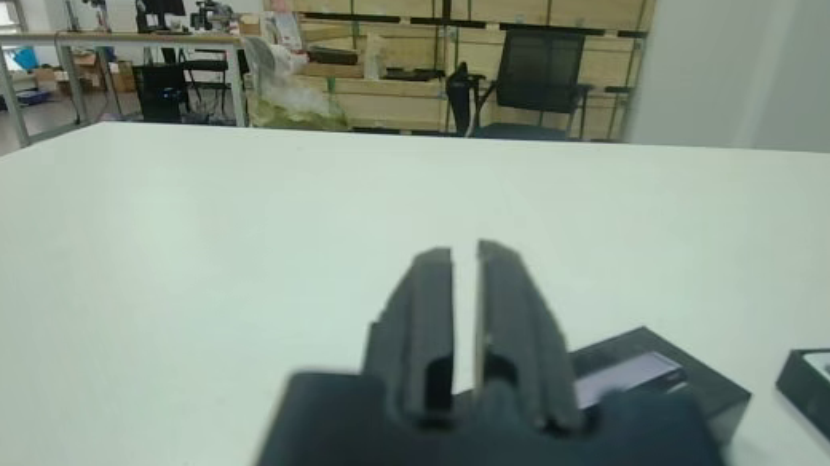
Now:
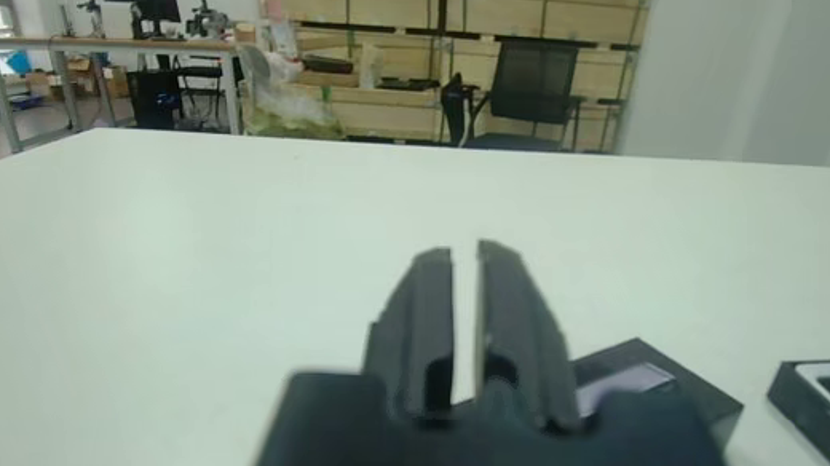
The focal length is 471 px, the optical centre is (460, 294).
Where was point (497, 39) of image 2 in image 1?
[502, 27]
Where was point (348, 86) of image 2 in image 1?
[353, 78]
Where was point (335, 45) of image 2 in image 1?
[340, 36]
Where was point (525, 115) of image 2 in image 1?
[532, 104]
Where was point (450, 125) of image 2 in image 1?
[456, 115]
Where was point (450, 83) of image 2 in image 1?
[456, 73]
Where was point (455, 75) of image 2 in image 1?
[460, 65]
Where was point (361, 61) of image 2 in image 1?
[366, 52]
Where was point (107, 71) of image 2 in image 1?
[113, 65]
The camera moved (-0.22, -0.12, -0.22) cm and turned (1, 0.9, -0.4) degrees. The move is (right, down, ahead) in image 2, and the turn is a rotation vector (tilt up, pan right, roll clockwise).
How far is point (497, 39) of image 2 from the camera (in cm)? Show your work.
Match in image 1: (502, 27)
Lens distortion: small
Without the rotation = (502, 27) rotated by (-1, -0.9, 0.4) degrees = (496, 38)
Shift in x = 496 - 497 = -1 px, too small to triangulate
Depth by eye ≈ 243.9 cm
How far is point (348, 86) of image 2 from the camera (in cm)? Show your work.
Match in image 1: (353, 78)
Lens distortion: small
Without the rotation = (353, 78) rotated by (-1, -0.9, 0.4) degrees = (348, 86)
Shift in x = 348 - 348 = 0 px, too small to triangulate
Depth by eye ≈ 241.2 cm
